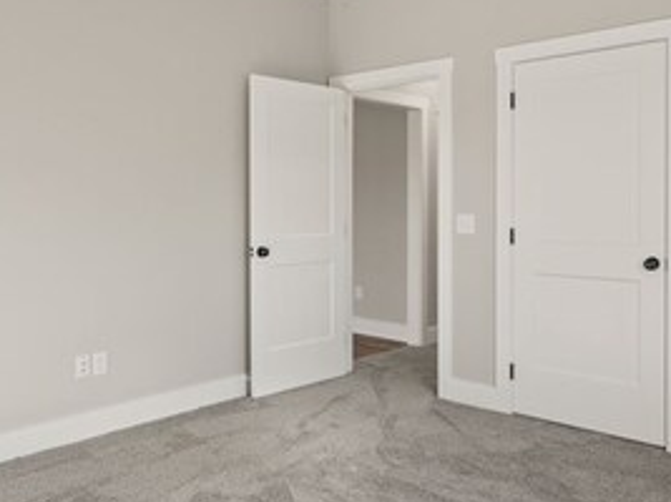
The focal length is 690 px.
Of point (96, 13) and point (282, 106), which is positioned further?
point (282, 106)

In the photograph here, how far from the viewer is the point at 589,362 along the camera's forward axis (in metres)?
3.82

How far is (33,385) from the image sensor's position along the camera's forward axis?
3.44 m

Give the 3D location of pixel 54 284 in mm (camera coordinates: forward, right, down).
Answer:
(3500, -1435, 167)

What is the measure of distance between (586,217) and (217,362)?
2.33m

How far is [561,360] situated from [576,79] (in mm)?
1553

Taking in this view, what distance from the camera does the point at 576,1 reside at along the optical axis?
3764 mm

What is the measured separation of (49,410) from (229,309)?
49.5 inches

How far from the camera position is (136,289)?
12.7 feet

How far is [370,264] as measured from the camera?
6.72m

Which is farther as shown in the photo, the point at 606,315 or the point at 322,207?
the point at 322,207

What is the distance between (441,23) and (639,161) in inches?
60.0

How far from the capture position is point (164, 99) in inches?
156

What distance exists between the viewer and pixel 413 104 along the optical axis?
5.99 m

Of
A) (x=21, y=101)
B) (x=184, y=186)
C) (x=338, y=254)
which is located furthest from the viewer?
(x=338, y=254)

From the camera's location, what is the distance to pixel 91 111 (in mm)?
3617

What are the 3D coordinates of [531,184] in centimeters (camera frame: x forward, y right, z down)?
(398, 111, -39)

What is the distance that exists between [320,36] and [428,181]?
1.99 meters

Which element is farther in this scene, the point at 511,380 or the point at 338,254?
the point at 338,254

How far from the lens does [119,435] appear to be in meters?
3.70

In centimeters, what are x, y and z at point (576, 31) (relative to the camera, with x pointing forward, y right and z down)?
(377, 131, -120)

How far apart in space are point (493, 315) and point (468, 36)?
170cm

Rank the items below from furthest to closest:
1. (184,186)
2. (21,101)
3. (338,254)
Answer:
(338,254)
(184,186)
(21,101)
